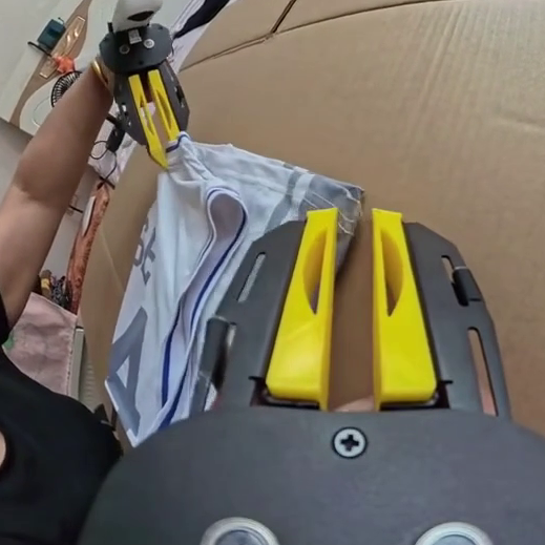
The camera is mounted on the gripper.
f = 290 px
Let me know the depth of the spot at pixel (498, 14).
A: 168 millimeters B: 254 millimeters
A

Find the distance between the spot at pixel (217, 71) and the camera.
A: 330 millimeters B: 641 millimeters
B

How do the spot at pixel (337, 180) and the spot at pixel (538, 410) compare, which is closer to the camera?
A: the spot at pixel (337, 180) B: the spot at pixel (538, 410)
B

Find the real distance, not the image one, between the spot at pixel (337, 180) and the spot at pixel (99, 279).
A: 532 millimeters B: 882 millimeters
B

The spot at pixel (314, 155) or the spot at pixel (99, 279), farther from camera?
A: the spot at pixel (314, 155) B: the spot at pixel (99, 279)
B

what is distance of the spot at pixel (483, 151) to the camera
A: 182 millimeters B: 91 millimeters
A

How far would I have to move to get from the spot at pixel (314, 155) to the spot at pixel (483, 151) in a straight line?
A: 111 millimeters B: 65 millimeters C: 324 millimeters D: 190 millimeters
D

